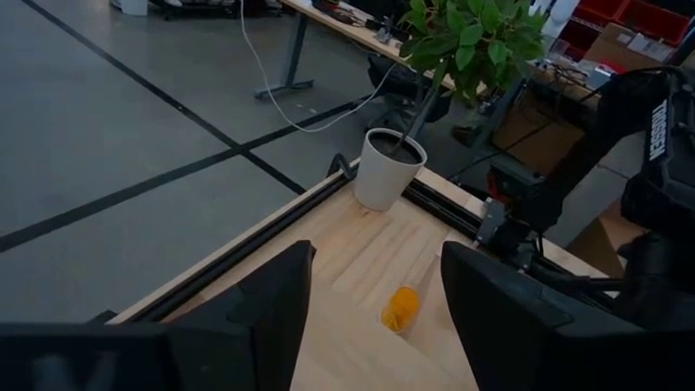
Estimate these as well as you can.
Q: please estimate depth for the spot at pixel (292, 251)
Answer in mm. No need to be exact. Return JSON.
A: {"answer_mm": 96}
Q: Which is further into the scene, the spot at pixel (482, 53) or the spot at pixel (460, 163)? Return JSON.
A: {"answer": "spot at pixel (460, 163)"}
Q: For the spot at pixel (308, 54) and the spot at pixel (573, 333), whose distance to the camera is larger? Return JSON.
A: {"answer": "spot at pixel (308, 54)"}
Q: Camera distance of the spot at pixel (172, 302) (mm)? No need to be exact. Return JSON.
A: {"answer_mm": 444}
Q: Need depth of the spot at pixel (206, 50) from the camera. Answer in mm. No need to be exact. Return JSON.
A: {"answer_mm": 3269}
